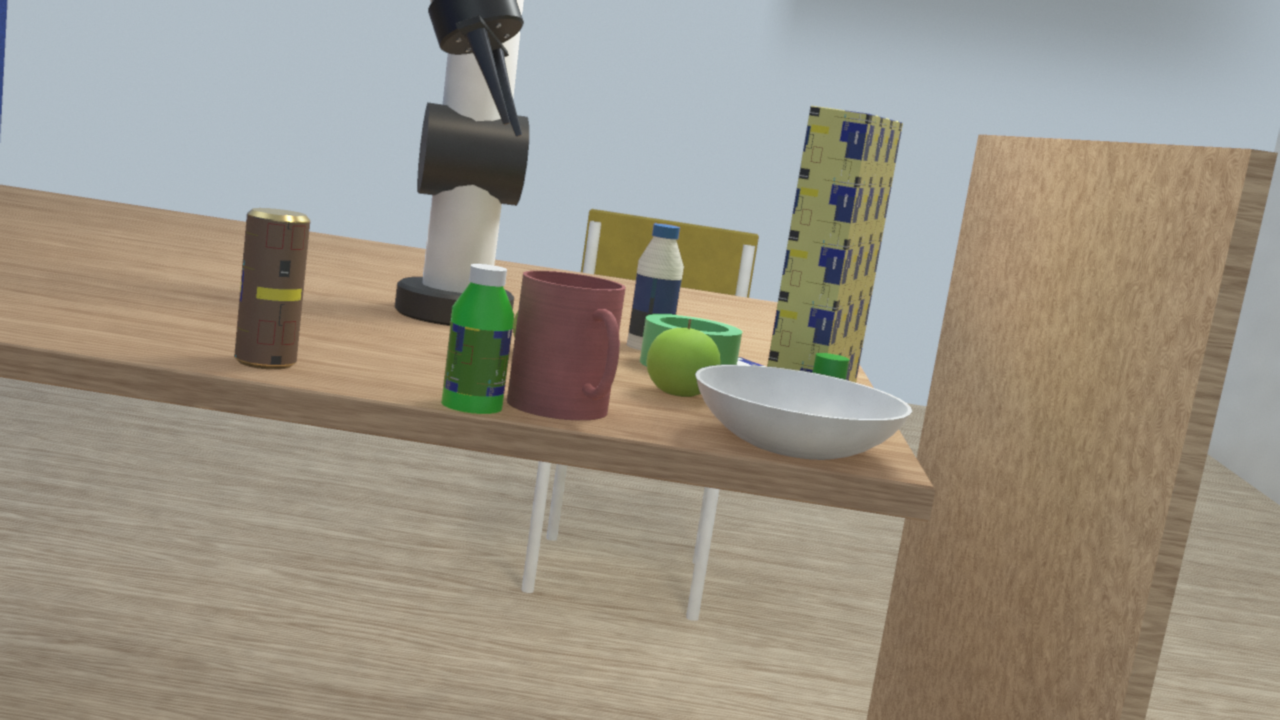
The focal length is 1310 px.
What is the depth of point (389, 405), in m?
1.075
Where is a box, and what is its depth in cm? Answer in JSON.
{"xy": [834, 238], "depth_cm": 125.3}
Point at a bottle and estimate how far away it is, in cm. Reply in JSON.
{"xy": [479, 344], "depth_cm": 107.0}
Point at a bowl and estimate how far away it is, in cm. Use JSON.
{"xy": [804, 398], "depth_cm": 120.4}
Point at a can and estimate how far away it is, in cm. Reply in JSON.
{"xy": [271, 288], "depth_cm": 111.0}
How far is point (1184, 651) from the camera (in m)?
3.215
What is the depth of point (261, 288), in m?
1.109
